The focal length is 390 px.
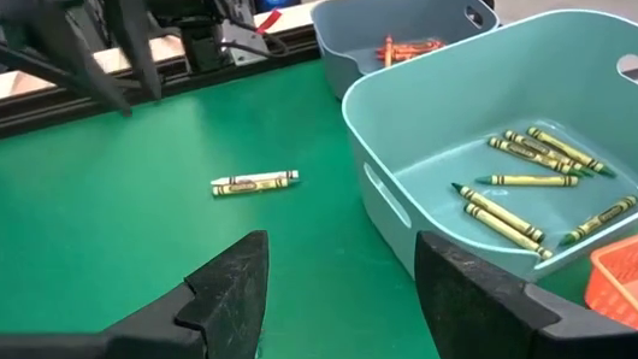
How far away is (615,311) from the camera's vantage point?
0.262 m

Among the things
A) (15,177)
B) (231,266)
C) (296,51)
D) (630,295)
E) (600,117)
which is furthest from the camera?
(296,51)

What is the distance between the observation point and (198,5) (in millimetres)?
466

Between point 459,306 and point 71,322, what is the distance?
1.162 feet

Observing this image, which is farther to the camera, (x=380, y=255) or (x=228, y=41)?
(x=228, y=41)

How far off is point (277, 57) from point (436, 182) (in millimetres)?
297

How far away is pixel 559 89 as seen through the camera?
40.3 centimetres

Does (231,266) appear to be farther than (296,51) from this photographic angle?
No

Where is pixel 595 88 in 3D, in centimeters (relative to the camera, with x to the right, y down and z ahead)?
(26.6, -8.7, 37.8)

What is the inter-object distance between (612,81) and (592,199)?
111 millimetres

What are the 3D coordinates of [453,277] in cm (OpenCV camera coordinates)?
(2.9, 2.1, 8.4)

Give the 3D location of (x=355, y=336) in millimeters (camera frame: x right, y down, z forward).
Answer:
(28, 120, 298)

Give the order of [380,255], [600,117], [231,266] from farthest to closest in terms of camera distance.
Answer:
[600,117] → [380,255] → [231,266]

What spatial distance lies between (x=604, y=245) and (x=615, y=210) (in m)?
0.080

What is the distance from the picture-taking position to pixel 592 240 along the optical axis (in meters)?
0.250

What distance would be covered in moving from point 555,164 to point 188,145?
0.398 meters

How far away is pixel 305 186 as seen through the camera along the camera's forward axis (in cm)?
40.8

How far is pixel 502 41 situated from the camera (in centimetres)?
35.9

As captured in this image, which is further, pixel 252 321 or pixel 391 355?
pixel 391 355

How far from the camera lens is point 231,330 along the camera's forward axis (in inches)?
2.76

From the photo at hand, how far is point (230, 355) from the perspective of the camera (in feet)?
0.230

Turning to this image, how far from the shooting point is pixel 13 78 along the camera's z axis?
1.984 feet

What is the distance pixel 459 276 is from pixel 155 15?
506 millimetres
